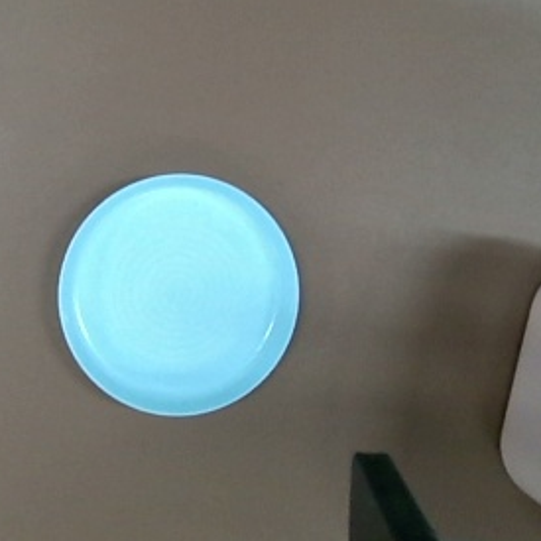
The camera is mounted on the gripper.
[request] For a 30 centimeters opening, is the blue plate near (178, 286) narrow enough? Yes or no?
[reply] Yes
